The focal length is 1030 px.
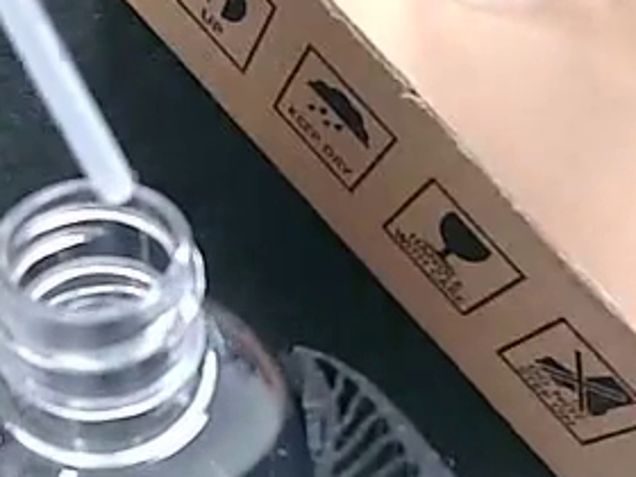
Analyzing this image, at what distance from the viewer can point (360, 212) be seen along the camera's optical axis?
0.202 meters

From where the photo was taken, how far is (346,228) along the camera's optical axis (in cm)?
20.9

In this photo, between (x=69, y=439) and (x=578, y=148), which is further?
(x=578, y=148)

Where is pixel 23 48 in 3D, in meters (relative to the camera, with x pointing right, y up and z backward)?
(-0.060, 0.039, -0.206)

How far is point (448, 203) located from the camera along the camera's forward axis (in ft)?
0.591

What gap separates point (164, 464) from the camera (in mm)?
106

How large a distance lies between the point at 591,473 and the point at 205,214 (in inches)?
3.41

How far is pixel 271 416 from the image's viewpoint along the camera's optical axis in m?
0.113

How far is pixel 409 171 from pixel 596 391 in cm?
4.8

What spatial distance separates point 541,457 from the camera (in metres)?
0.208

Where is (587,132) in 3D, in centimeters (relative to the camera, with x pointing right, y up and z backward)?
(5.8, 2.3, -24.0)

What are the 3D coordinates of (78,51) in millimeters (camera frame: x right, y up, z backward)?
(-50, 40, -213)

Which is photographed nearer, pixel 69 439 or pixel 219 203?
pixel 69 439

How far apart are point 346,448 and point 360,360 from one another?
0.091 metres

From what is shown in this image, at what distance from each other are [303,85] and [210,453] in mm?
98

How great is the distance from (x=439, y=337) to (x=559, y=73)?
0.073m

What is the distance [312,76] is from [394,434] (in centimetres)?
8.8

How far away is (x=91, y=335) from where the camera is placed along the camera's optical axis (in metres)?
0.098

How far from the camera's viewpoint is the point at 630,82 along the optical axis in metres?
0.249

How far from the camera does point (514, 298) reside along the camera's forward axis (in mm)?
183
